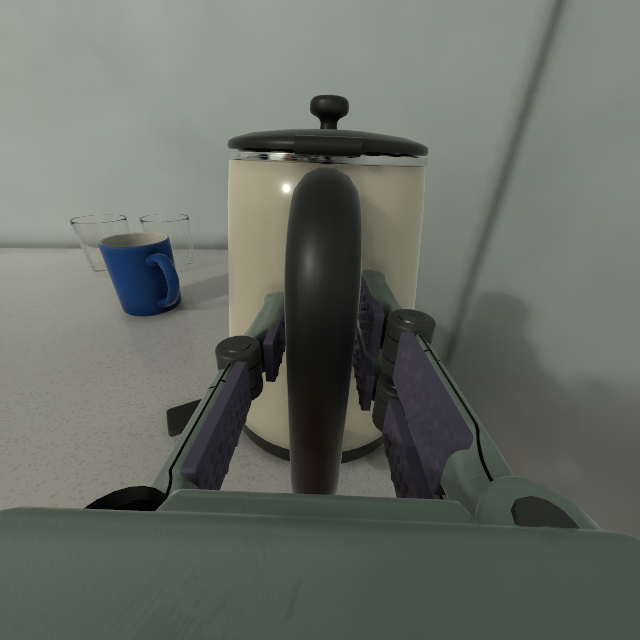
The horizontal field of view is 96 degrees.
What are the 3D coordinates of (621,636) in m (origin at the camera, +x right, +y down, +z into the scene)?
(0.028, 0.029, 0.026)

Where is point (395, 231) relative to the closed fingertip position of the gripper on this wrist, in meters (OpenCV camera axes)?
(0.038, -0.049, 0.017)

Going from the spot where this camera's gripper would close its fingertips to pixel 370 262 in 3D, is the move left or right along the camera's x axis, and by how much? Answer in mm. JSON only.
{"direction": "right", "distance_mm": 25}

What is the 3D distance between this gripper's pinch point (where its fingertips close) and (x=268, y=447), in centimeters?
12.4

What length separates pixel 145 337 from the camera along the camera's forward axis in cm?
34.1

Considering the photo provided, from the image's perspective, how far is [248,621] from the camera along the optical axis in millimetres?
26

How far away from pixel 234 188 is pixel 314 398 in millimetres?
123

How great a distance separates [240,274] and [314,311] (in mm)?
102

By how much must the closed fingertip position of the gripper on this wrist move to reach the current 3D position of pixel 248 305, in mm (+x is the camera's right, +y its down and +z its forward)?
(-44, -12, 39)

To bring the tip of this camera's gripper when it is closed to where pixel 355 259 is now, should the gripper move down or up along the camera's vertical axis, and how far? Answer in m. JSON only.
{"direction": "up", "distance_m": 0.020}

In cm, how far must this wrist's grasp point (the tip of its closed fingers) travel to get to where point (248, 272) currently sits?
6.0

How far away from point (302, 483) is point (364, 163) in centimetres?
14.0

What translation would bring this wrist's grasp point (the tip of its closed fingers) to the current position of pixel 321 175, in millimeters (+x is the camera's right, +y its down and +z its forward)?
(0, -48, -43)

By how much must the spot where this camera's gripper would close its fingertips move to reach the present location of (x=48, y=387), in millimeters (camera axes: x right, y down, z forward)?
(-255, 60, 134)

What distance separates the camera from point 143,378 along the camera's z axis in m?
0.28

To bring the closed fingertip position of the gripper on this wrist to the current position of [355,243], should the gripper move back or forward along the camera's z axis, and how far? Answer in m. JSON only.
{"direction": "back", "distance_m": 0.049}

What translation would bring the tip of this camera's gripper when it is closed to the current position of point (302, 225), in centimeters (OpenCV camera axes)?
(-0.6, -3.0, -5.1)

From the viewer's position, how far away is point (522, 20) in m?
0.51

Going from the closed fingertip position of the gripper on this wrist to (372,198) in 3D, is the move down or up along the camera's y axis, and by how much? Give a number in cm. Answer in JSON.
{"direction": "up", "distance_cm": 6.1}

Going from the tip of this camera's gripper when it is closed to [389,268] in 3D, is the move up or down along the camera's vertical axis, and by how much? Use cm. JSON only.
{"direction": "up", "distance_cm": 3.1}
